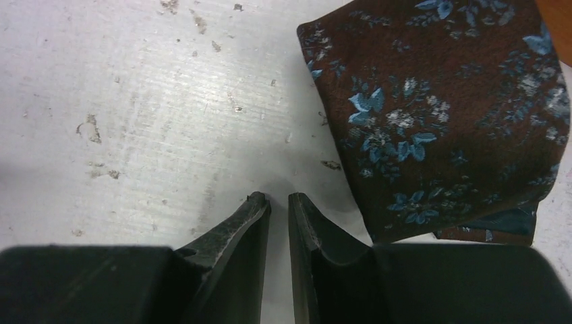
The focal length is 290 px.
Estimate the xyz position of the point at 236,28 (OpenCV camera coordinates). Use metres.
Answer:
(-0.024, -0.066, 0.146)

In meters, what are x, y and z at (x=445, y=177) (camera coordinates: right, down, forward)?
(0.051, 0.005, 0.092)

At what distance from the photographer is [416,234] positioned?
0.387ft

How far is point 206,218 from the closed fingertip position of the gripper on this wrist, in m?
0.04

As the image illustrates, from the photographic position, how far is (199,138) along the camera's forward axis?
147mm

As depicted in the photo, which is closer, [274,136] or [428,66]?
[428,66]

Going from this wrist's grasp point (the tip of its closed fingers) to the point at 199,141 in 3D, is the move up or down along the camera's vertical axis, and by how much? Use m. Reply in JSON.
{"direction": "up", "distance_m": 0.028}

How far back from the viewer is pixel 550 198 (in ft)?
0.54

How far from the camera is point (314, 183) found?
0.504ft

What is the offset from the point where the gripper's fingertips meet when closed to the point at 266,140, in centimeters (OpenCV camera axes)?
(-0.6, -2.9, 0.1)

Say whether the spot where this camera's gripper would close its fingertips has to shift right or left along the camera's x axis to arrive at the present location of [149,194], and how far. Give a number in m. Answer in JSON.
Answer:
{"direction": "left", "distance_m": 0.065}

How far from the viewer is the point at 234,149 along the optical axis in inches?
5.87

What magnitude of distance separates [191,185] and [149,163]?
23mm

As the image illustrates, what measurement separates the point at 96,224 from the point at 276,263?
0.305 feet

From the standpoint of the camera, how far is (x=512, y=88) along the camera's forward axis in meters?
0.08

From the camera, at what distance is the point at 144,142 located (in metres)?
0.14

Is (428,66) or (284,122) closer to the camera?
(428,66)

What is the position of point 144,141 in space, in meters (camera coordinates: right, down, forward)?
(-0.070, -0.010, 0.145)

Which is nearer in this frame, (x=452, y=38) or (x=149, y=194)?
(x=452, y=38)

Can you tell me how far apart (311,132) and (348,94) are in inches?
2.44

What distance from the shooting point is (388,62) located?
0.292ft

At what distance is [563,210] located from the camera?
167 millimetres

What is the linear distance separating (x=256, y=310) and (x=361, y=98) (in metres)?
0.09

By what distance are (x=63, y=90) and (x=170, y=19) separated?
0.06 metres

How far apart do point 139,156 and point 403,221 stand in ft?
0.41
